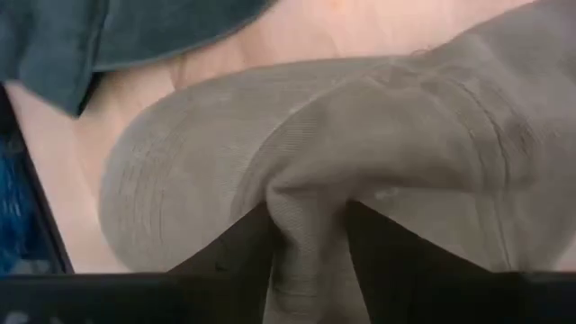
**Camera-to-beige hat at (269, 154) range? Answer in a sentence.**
Seen from the camera, the beige hat at (269, 154) lies at a depth of 0.119 m.

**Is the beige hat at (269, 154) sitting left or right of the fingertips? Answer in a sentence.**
With respect to the fingers, the beige hat at (269, 154) is located on the left.

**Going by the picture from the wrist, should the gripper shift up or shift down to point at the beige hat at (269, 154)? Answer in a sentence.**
To aim directly at the beige hat at (269, 154), the end effector must shift, in its own camera frame, up.

